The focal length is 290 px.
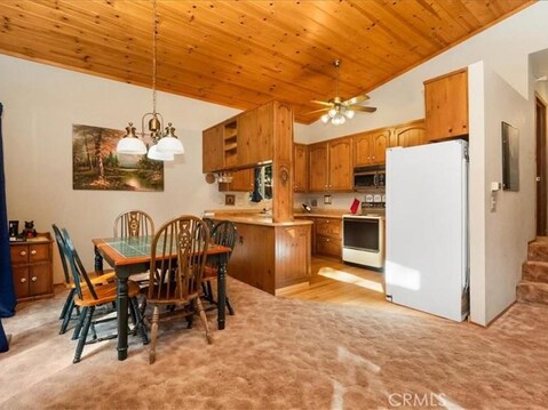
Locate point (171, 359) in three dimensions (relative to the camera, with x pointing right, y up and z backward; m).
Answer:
(-0.74, -1.12, -2.16)

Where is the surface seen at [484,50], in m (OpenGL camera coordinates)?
(2.95, 2.16, -4.01)

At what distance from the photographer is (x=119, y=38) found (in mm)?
3591

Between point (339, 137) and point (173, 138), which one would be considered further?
point (339, 137)

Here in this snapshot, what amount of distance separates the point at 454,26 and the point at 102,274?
17.5 feet

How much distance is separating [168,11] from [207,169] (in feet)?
8.26

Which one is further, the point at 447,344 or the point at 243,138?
the point at 243,138

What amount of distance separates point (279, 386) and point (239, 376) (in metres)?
0.28

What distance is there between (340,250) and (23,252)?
178 inches

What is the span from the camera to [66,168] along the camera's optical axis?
164 inches

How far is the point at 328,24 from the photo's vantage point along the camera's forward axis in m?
3.65

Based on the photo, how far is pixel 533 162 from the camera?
3.71 m

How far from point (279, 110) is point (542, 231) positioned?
14.3 ft

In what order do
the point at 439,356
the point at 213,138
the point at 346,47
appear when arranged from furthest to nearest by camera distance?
1. the point at 213,138
2. the point at 346,47
3. the point at 439,356

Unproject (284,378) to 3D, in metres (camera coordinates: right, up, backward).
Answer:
(0.07, -1.12, -1.90)

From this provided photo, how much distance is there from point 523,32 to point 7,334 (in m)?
6.43

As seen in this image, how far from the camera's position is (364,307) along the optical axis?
3137 mm

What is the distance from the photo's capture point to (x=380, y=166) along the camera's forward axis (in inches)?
196

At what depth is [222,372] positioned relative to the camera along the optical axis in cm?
198

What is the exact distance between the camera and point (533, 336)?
2.42 meters

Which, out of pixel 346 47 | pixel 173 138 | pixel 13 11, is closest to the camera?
pixel 173 138

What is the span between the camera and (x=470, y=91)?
8.76 feet
